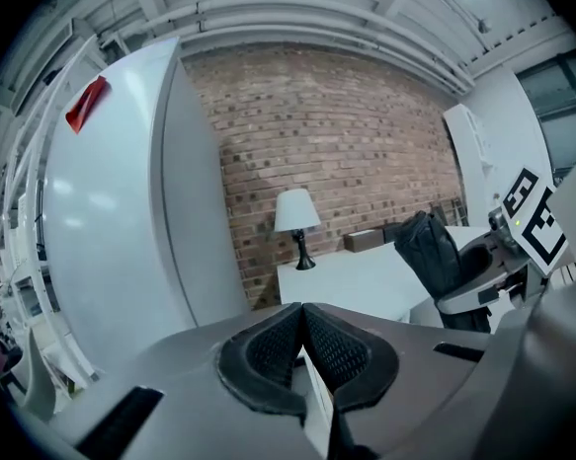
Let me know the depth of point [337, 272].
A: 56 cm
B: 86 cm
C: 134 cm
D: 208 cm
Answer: A
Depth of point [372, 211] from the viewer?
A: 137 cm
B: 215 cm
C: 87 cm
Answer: C
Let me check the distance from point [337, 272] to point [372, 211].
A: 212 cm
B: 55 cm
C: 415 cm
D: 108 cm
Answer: B
